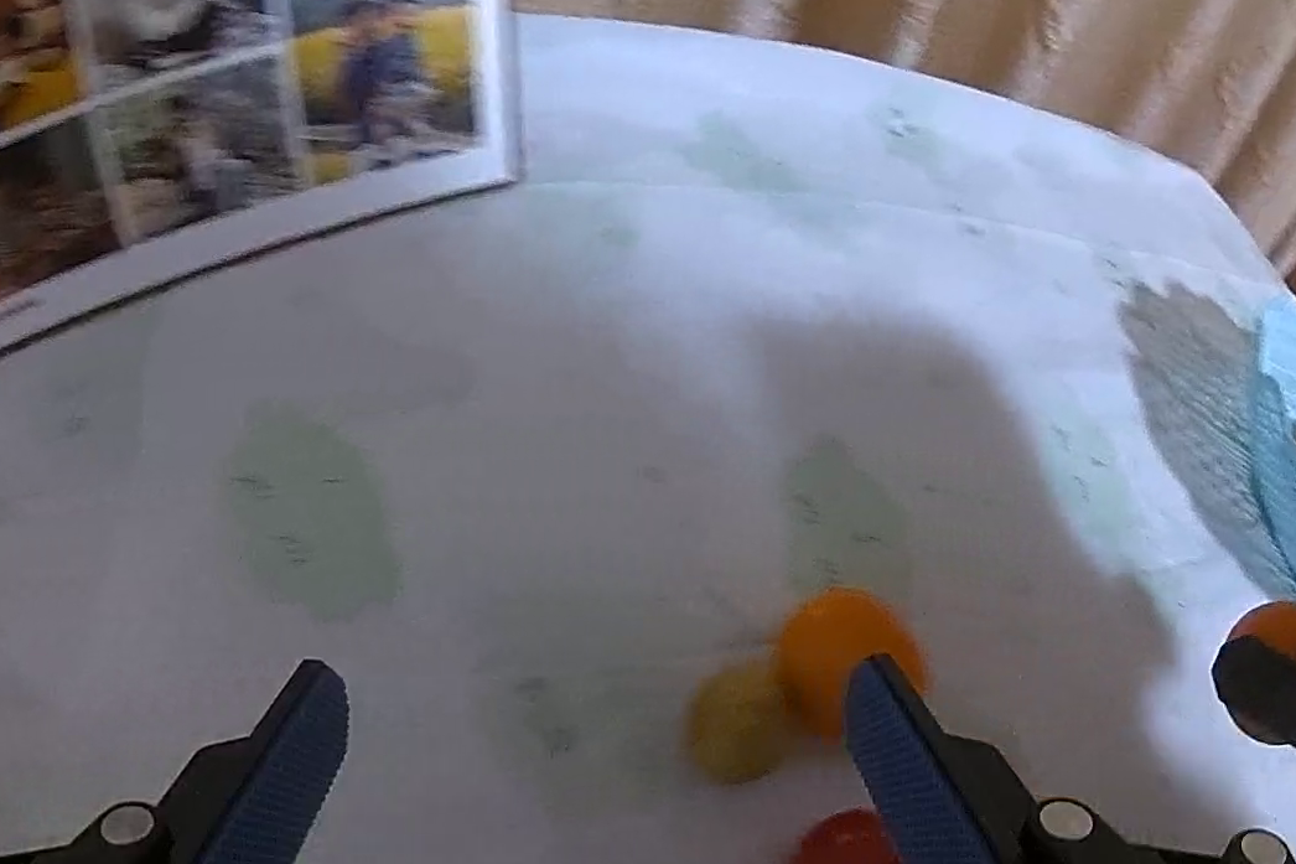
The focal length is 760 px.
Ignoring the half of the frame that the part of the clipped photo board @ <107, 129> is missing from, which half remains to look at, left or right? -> Left
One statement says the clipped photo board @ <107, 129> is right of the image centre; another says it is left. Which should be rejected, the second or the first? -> The first
